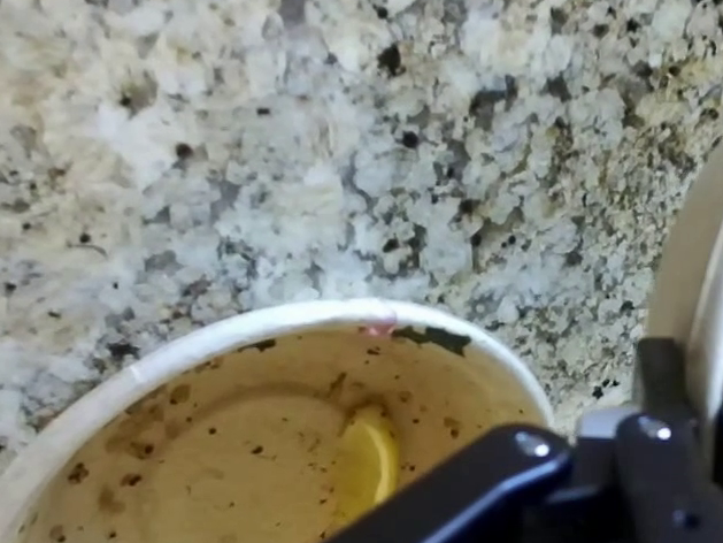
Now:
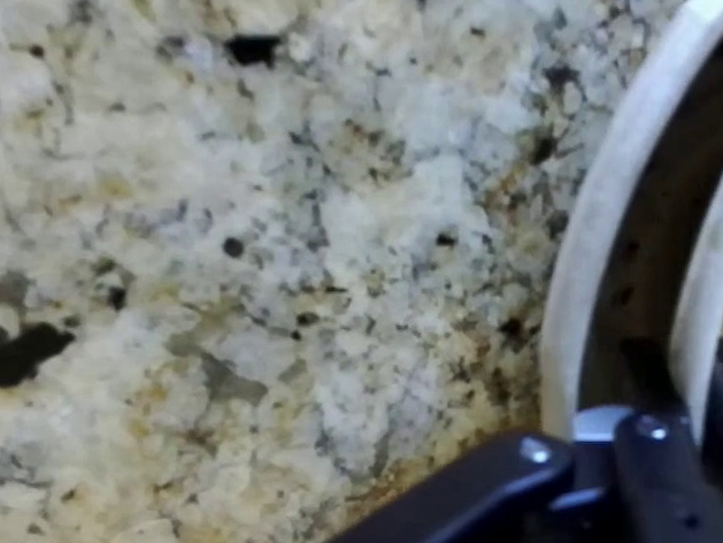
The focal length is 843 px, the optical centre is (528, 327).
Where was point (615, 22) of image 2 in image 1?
[177, 321]
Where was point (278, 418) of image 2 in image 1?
out of view
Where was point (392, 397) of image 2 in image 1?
out of view
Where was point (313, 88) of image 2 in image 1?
out of view
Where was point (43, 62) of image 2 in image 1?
out of view
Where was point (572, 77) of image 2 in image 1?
[133, 352]
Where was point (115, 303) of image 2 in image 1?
out of view
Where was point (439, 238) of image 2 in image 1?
out of view
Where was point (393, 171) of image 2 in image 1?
out of view
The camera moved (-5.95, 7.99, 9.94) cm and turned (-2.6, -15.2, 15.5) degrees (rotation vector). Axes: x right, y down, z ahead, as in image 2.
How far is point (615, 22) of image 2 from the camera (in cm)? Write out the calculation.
In image 1: (177, 321)
Lens distortion: small
With the camera's turn undone = (177, 321) rotated by (2.6, 15.2, -15.5) degrees = (421, 343)
Disparity in y = 343 - 22 = 321 px
Pixels from centre = 343 - 327 = 16 px
Depth = (focal length × move down - pixels from centre × move ahead) / disparity = (843 × 7.99 - 16 × 9.94) / 321 = (6735.57 - 159.04) / 321 = 6576.53 / 321 = 20.5 cm
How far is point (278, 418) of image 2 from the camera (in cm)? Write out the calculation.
In image 1: out of view, so can't triangulate
Estimated depth ≈ 20.2 cm
